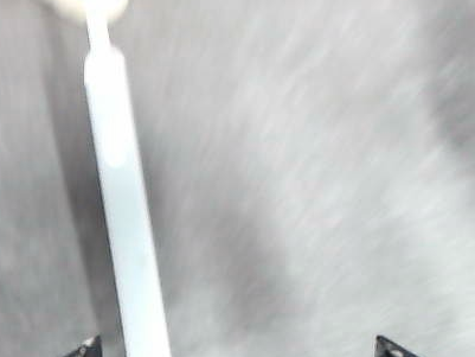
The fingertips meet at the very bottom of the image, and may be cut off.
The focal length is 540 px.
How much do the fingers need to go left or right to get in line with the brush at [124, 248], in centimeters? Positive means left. +5.0
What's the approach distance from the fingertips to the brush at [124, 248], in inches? 4.3
